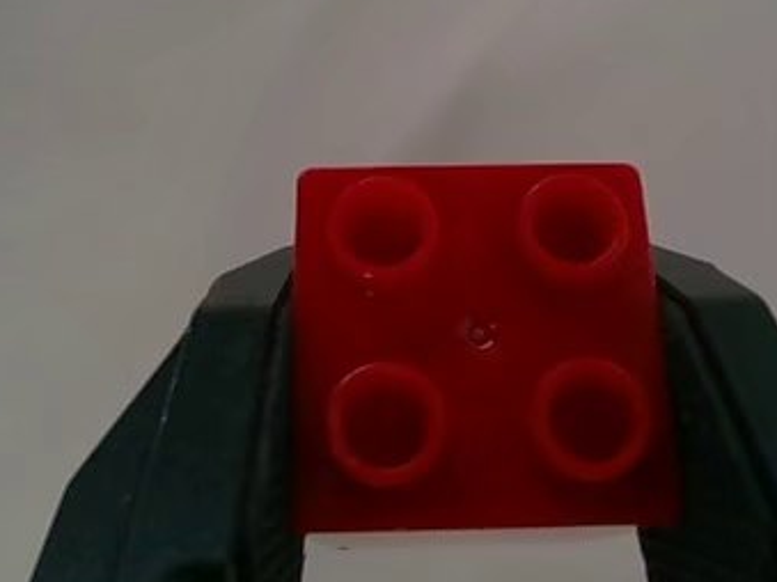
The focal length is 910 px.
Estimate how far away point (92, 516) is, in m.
0.061
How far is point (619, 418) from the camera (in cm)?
7.4
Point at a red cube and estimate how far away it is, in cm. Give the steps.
Location: (482, 390)
Opposite edges: (294, 350), (661, 345)
Apparent size = √((661 - 294)² + (350 - 345)²) = 367 px
Actual size ≈ 3.1 cm
Depth = focal length × actual size / apparent size = 910 × 3.1 / 367 = 7.7 cm
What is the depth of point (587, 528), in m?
0.074
